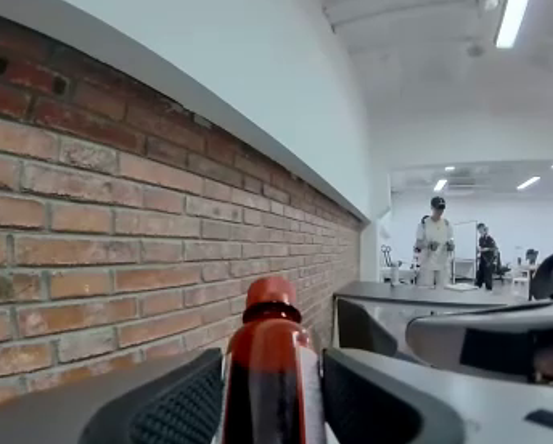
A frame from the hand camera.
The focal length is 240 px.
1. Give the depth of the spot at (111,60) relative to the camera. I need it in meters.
roughly 0.351 meters
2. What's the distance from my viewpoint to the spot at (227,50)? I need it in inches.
roughly 20.9 inches
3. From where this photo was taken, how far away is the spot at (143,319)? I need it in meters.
roughly 0.466 meters
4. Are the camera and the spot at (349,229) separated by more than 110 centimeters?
yes
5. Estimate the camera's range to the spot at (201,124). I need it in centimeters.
roughly 64.5 centimeters
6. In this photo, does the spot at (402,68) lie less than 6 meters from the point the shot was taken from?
yes
